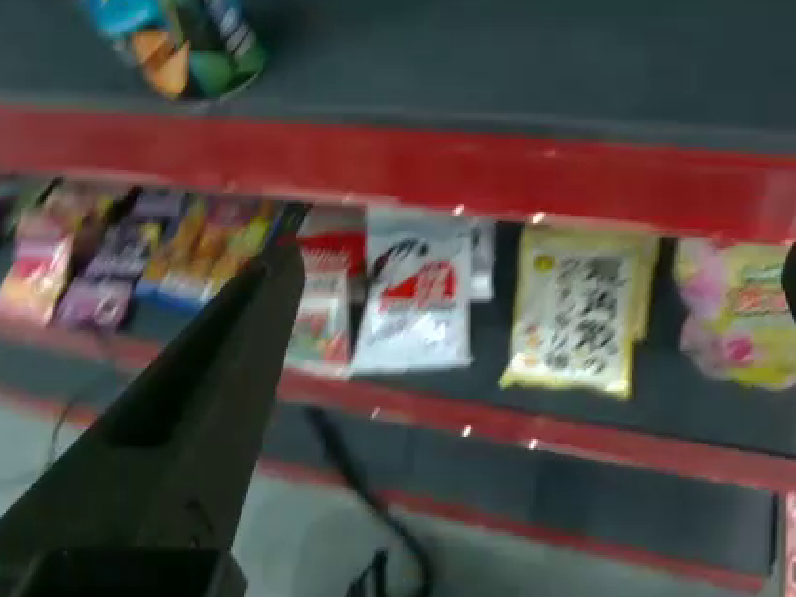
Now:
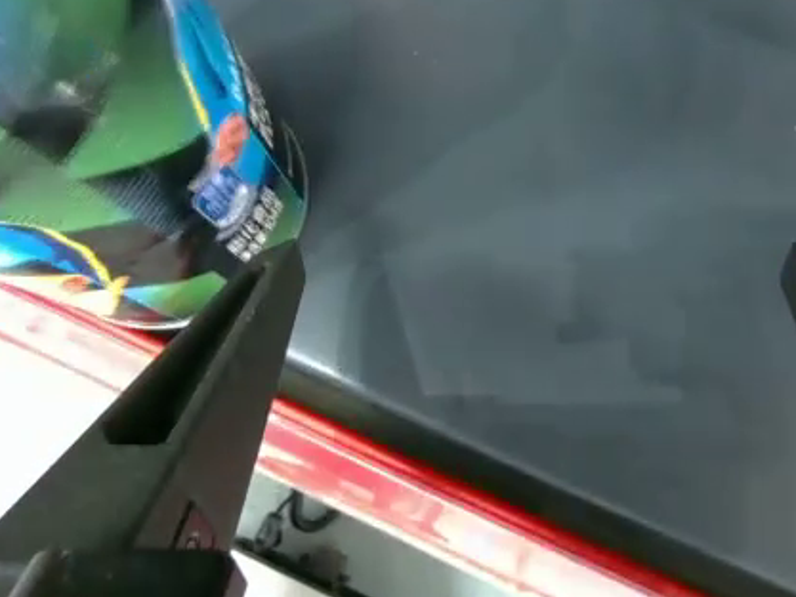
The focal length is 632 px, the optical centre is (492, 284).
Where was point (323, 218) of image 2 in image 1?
[279, 57]
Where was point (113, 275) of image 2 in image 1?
[184, 39]
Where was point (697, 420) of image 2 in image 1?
[454, 76]
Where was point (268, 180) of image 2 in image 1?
[244, 18]
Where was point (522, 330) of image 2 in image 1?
[370, 68]
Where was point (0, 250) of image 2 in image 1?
[145, 7]
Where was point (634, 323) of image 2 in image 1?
[422, 53]
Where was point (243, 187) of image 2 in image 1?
[230, 11]
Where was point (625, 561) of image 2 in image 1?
[424, 133]
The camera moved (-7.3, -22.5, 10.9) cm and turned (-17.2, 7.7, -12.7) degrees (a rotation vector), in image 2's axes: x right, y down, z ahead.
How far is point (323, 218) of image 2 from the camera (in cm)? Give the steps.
In image 1: (279, 57)
Lens distortion: small
Without the rotation = (279, 57) rotated by (17.2, -7.7, 12.7) degrees = (221, -281)
Parallax in y = -281 - 218 = -499 px
Pixels from centre = -281 - 284 = -565 px
Depth = (focal length * move down - pixels from centre * move ahead) / parallax = (632 * (-22.5) - (-565) * 10.9) / (-499) = (-14220 - (-6158.5)) / (-499) = -8061.5 / (-499) = 16.2 cm
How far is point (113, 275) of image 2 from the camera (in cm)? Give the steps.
In image 1: (184, 39)
Lens distortion: small
Without the rotation = (184, 39) rotated by (17.2, -7.7, 12.7) degrees = (94, -352)
Parallax in y = -352 - 275 = -627 px
Pixels from centre = -352 - 284 = -636 px
Depth = (focal length * move down - pixels from centre * move ahead) / parallax = (632 * (-22.5) - (-636) * 10.9) / (-627) = (-14220 - (-6932.4)) / (-627) = -7287.6 / (-627) = 11.6 cm
